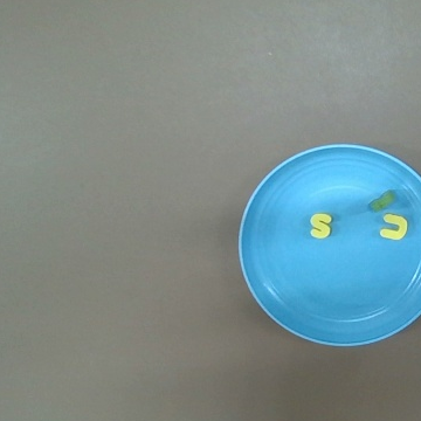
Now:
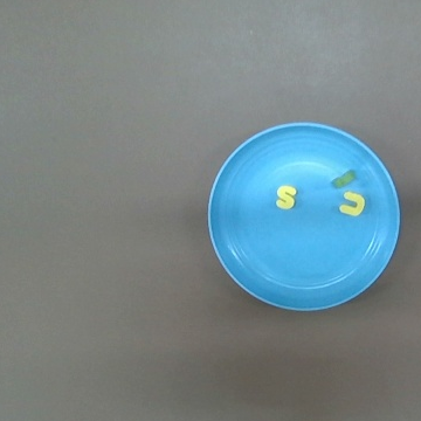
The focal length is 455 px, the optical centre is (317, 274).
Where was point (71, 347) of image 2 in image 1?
[113, 394]
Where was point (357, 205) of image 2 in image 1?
[399, 228]
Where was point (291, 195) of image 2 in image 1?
[326, 223]
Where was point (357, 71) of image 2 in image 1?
[388, 82]
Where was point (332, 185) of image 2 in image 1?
[370, 208]
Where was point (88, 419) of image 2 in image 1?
out of view
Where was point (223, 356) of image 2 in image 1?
[267, 396]
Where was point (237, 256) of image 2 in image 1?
[273, 292]
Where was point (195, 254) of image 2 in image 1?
[230, 292]
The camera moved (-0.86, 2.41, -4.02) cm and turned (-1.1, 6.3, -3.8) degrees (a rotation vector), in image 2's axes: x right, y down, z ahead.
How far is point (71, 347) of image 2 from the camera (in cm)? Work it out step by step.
Match in image 1: (113, 394)
Lens distortion: small
Without the rotation = (113, 394) rotated by (1.1, -6.3, 3.8) degrees = (43, 375)
Parallax in x = 43 - 71 = -28 px
Pixels from centre = 43 - 317 = -274 px
Depth = (focal length * move right - pixels from centre * move ahead) / parallax = (455 * (-0.86) - (-274) * (-4.02)) / (-28) = (-391.3 - 1101.48) / (-28) = -1492.78 / (-28) = 53.3 cm
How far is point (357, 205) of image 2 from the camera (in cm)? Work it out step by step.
Match in image 1: (399, 228)
Lens distortion: small
Without the rotation = (399, 228) rotated by (1.1, -6.3, 3.8) degrees = (351, 224)
Parallax in y = 224 - 205 = 19 px
Pixels from centre = 224 - 274 = -50 px
Depth = (focal length * move down - pixels from centre * move ahead) / parallax = (455 * 2.41 - (-50) * (-4.02)) / 19 = (1096.55 - 201) / 19 = 895.55 / 19 = 47.1 cm
